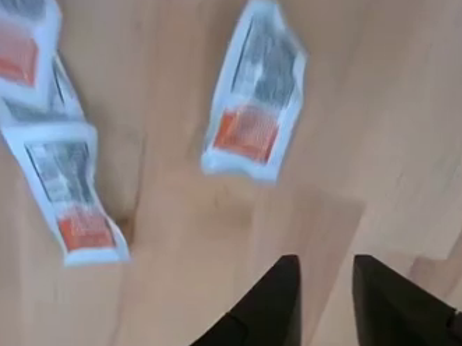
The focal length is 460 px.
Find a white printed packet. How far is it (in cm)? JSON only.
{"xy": [257, 99], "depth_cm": 15.7}
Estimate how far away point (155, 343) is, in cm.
22.3
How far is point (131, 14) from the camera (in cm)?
14.4
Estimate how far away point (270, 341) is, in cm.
6.6
